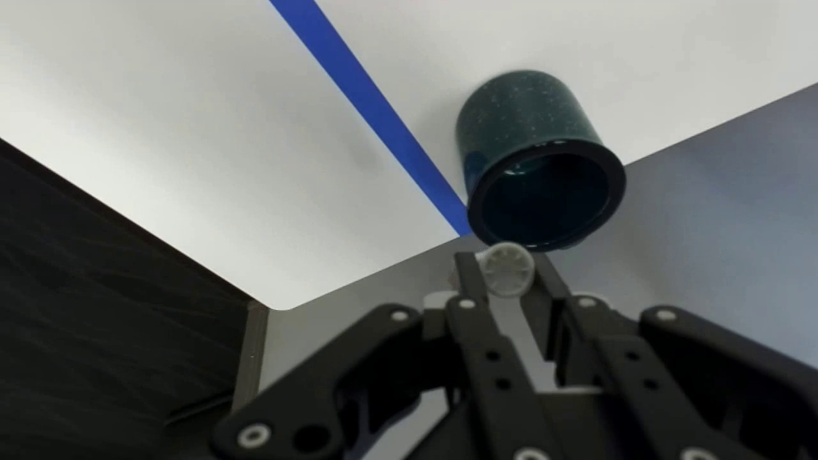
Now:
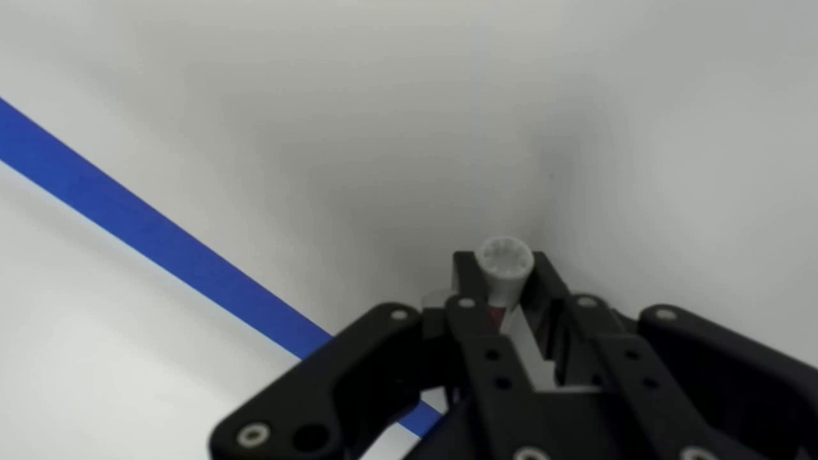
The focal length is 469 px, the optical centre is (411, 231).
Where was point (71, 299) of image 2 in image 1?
out of view
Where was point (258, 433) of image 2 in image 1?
on the gripper
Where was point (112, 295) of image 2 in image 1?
out of view
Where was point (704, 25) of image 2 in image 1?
out of view
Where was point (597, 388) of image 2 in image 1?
on the gripper
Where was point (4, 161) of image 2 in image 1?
out of view
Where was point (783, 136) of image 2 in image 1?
out of view
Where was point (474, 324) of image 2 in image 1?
on the gripper
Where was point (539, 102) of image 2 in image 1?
out of view
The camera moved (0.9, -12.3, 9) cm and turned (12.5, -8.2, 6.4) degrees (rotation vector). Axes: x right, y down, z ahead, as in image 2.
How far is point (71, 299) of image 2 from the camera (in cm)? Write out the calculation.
Match in image 1: out of view, so can't triangulate
Depth by eye ≈ 20.9 cm
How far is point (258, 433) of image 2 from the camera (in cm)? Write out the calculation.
Match in image 1: it moves with the camera, so can't triangulate
Depth by eye ≈ 8.2 cm
